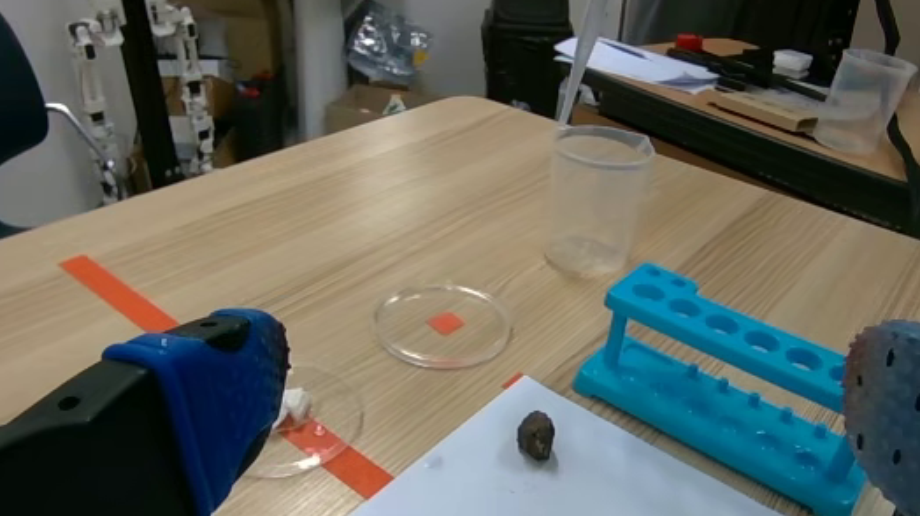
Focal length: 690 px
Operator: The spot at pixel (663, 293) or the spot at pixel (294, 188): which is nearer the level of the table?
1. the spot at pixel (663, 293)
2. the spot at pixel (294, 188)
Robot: 2
